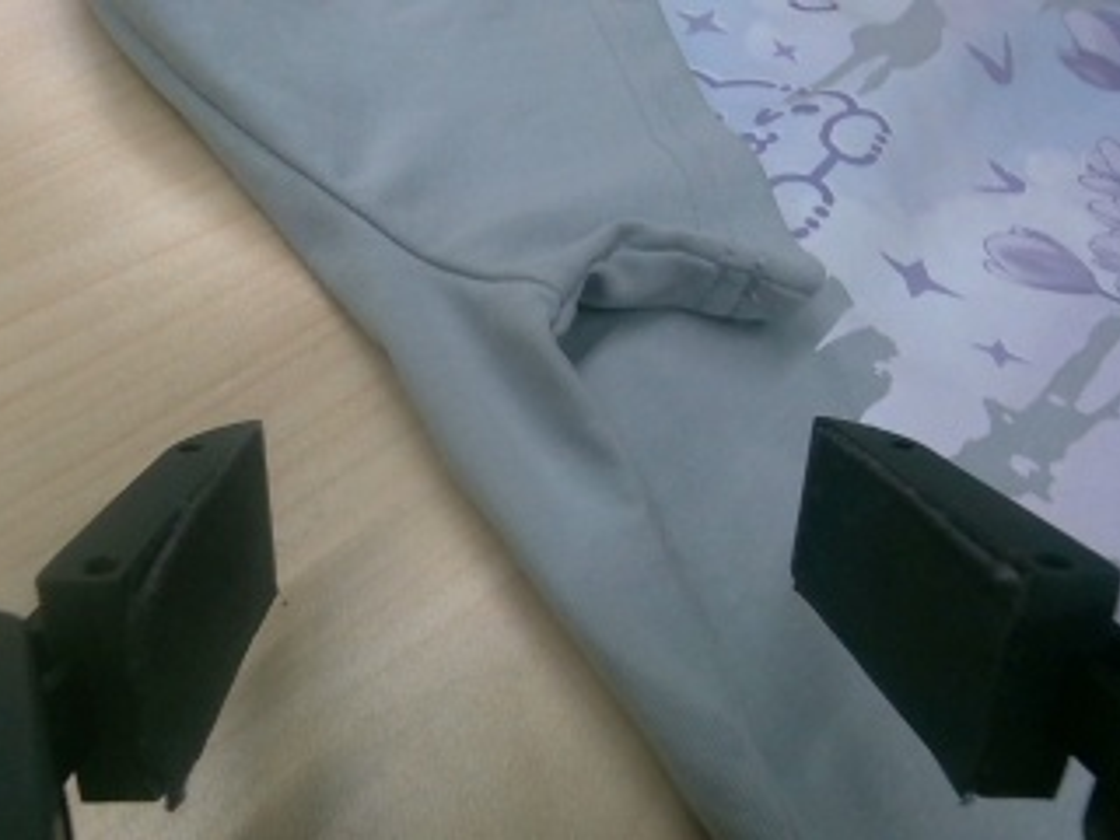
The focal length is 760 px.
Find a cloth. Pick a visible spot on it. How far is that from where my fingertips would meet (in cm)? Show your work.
Where the fingertips would meet: at (527, 470), depth ≈ 11.4 cm
Cloth: at (481, 148), depth ≈ 17.6 cm
Forward = object depth - fingertip depth = 17.6 - 11.4 = 6.2 cm
Right of the fingertips ≈ -0.5 cm
Down from the fingertips ≈ -7.1 cm
Total distance = √(forward² + right² + down²) = √(6.2² + (-0.5)² + (-7.1)²) = 9.4 cm
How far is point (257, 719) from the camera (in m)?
0.109
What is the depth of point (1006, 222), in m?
0.170
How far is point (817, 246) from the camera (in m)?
0.156
